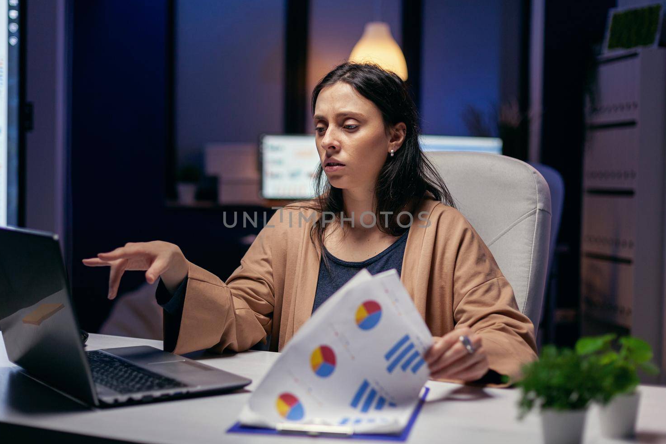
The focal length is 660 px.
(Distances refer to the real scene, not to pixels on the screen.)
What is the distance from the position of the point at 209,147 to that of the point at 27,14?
274cm

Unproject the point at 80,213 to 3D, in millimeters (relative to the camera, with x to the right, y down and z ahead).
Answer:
(-1493, -48, 3885)

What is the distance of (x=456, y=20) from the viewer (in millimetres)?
5044

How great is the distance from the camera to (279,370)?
0.81m

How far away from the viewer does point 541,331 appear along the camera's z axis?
4063mm

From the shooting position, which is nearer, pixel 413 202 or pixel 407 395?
pixel 407 395

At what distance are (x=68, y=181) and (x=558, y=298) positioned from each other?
311cm

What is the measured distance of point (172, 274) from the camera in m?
1.13

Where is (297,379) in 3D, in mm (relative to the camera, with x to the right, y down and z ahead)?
(-44, 194, 814)

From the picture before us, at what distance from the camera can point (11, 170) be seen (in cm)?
153

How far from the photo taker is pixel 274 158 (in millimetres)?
4294

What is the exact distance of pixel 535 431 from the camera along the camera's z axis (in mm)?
795

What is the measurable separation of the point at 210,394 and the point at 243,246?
3.16 meters

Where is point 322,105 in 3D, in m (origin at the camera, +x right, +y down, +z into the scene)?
(-0.02, -0.27, 1.51)

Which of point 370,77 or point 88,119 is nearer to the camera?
point 370,77

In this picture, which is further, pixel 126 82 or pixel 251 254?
pixel 126 82

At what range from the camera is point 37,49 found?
1.80 m

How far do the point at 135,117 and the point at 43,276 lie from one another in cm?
332

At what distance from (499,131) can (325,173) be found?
3106mm

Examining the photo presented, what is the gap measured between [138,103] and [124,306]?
1615 mm

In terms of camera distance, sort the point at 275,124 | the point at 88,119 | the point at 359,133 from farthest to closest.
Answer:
the point at 275,124 > the point at 88,119 > the point at 359,133

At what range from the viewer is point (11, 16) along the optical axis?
1.51 m

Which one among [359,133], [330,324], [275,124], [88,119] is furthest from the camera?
[275,124]
